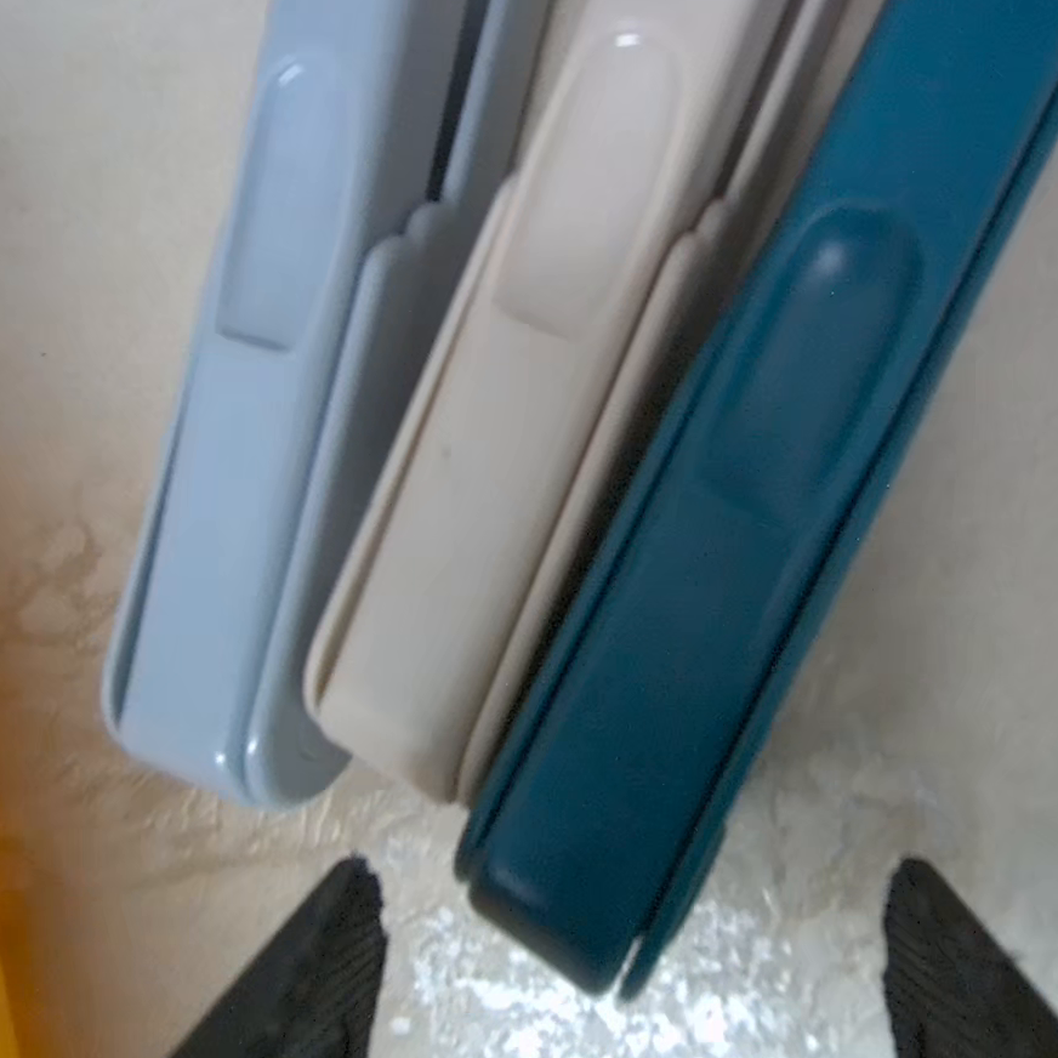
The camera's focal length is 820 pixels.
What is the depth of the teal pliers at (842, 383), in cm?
9.2
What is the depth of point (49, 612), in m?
0.150
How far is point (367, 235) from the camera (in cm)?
10.7
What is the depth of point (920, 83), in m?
0.090
